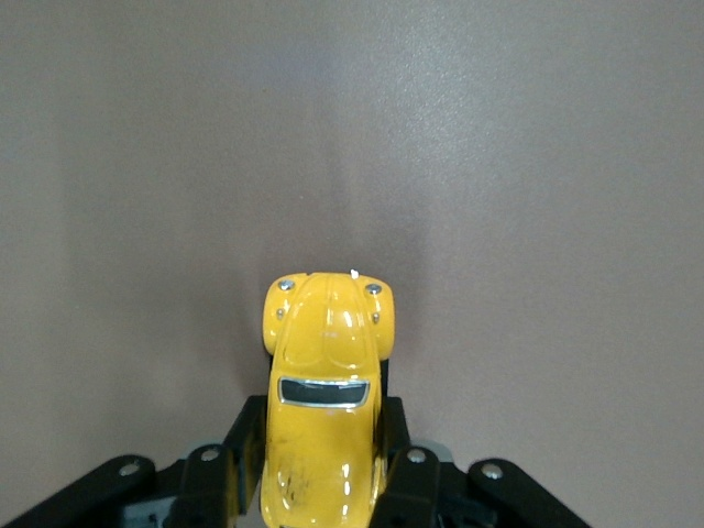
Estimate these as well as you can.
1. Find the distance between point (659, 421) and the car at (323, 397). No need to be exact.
0.14 m.
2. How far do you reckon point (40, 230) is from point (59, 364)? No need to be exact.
0.05 m.
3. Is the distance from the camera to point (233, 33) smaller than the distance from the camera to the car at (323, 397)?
Nope.
